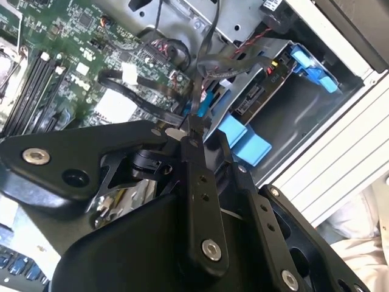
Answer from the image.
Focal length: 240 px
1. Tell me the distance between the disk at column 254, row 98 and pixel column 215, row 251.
161 millimeters
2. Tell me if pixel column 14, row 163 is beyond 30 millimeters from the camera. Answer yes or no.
yes
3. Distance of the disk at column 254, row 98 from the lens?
203 millimeters
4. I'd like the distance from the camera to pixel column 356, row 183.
441 millimeters
